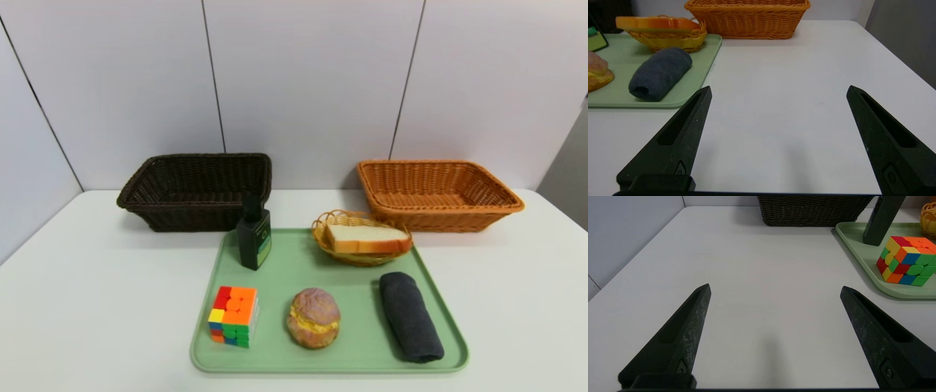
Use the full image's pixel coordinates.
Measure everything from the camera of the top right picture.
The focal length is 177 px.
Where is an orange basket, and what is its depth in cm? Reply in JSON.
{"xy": [751, 19], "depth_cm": 41.1}
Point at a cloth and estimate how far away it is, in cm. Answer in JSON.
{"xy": [659, 73], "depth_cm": 26.3}
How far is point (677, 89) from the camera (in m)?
0.296
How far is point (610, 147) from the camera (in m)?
0.213
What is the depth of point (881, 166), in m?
0.080
